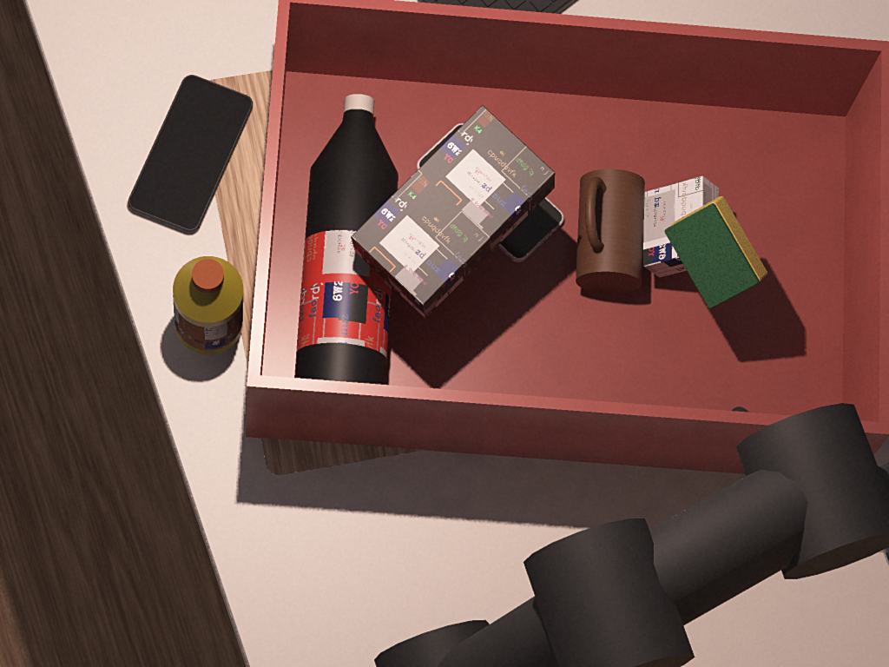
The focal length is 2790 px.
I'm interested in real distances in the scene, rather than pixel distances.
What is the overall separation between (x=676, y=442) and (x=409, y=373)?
0.922ft

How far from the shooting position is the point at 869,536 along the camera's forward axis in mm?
2327

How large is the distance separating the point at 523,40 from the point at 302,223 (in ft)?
0.947

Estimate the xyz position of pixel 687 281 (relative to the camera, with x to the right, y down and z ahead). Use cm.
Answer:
(24.4, -5.2, 281.0)

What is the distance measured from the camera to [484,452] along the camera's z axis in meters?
2.732

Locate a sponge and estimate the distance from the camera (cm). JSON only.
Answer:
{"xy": [715, 252], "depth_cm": 268.1}

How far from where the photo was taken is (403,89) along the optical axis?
2852mm

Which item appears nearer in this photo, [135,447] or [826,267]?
[826,267]

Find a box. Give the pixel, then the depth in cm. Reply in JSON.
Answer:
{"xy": [453, 211], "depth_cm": 264.2}

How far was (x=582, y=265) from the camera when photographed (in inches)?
108.47

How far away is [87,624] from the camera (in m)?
3.607

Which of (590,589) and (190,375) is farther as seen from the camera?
(190,375)

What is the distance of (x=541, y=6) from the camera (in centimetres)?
287.5

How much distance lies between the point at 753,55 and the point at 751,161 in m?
0.147

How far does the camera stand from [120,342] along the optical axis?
3.728 meters

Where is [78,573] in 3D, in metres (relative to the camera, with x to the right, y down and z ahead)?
(-0.475, 0.312, 3.626)

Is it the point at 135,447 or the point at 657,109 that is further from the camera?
the point at 135,447

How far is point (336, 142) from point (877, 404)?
588 mm

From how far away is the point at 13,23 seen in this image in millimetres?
3860
